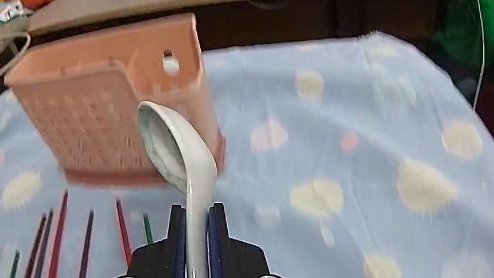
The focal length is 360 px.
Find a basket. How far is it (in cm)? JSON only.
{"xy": [104, 111], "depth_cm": 30.5}
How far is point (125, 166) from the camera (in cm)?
35.5
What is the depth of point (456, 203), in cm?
24.2
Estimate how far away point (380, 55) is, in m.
0.418
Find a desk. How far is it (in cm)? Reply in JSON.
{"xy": [397, 203], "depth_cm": 27.6}
